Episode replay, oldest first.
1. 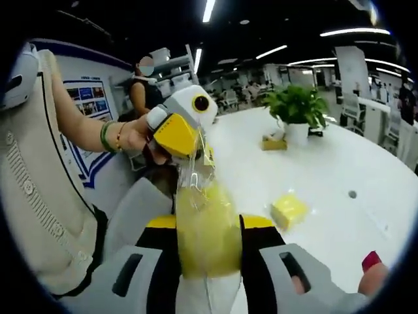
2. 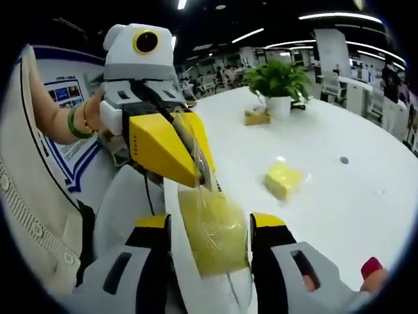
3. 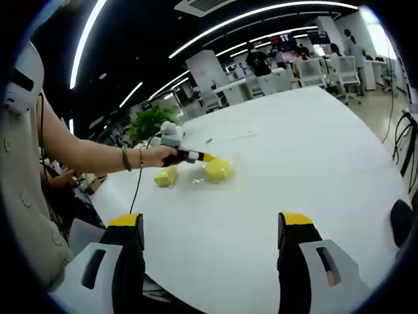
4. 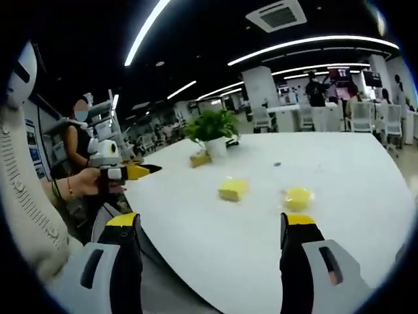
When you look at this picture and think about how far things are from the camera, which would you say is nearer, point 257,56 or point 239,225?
Point 239,225
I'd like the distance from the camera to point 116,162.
Roughly 12.0 inches
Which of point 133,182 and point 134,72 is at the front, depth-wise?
Point 133,182
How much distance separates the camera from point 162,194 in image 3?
Roughly 18.7 inches
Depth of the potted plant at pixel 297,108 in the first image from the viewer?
Roughly 20.3 inches
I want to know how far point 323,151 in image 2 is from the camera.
Roughly 15.0 inches
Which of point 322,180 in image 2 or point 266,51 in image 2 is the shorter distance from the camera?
Point 322,180 in image 2
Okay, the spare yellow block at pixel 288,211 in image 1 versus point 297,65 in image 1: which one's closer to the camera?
The spare yellow block at pixel 288,211 in image 1
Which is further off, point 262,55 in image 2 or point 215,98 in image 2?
Point 262,55 in image 2
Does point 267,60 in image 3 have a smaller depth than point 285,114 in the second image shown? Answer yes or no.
No
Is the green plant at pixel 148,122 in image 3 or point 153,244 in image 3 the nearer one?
Point 153,244 in image 3
